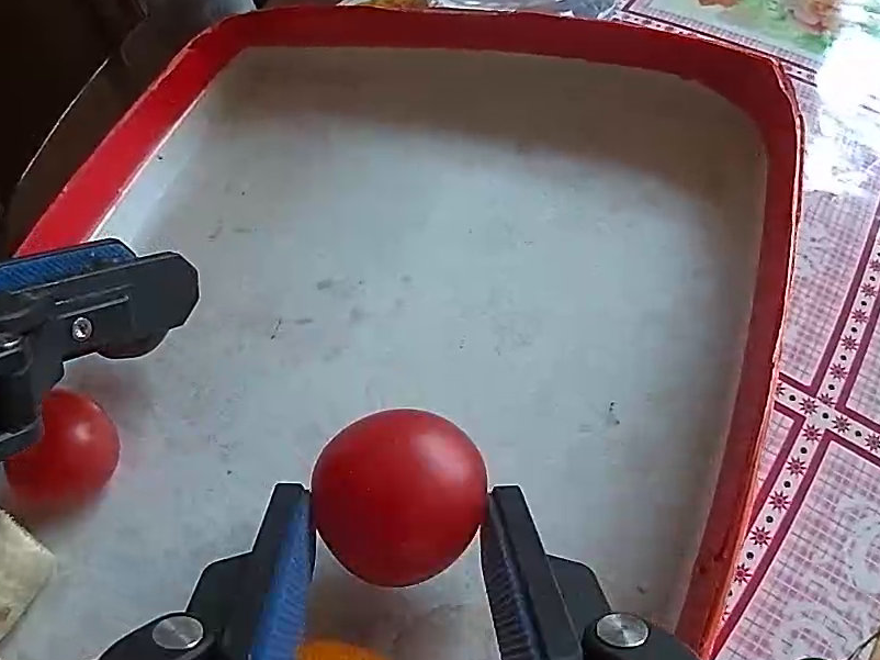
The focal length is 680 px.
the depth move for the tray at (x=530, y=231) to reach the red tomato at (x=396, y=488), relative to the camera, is closer
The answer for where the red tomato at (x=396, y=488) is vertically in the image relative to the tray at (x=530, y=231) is down.
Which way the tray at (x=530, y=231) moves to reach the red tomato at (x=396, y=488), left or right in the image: left.
